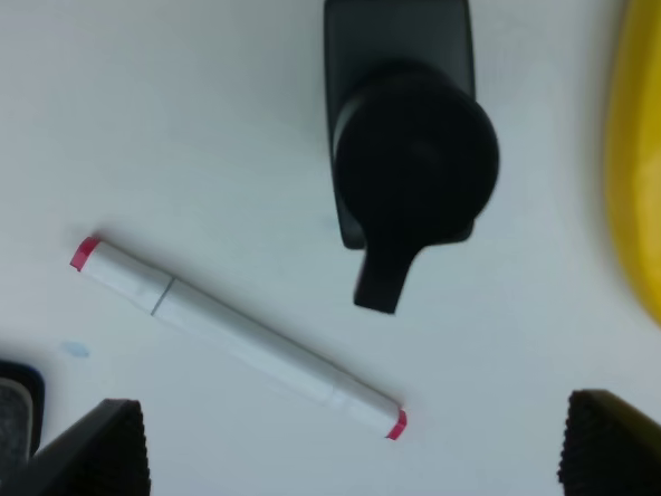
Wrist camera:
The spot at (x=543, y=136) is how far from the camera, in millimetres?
265
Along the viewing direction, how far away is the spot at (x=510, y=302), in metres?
0.287
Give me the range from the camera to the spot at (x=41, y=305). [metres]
0.279
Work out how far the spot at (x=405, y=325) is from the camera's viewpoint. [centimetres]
28.9
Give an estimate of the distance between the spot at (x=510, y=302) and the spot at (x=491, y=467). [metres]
0.081
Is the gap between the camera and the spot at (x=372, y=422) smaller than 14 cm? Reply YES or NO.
NO
